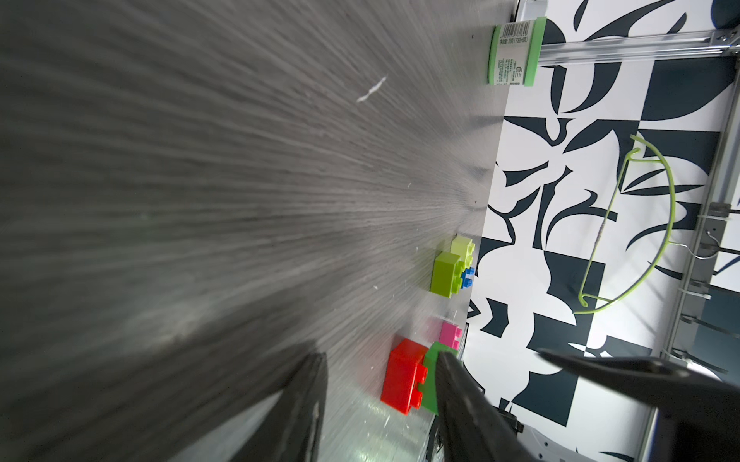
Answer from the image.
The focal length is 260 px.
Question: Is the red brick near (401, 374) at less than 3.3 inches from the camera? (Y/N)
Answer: N

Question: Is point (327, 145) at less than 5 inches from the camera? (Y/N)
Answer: Y

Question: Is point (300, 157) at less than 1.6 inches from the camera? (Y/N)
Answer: N

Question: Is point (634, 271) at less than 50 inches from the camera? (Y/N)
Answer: Y

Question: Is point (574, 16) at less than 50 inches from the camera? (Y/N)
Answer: Y

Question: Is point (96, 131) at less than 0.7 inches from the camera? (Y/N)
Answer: N

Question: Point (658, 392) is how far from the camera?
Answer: 4.9 inches

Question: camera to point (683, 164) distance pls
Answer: 21.7 inches

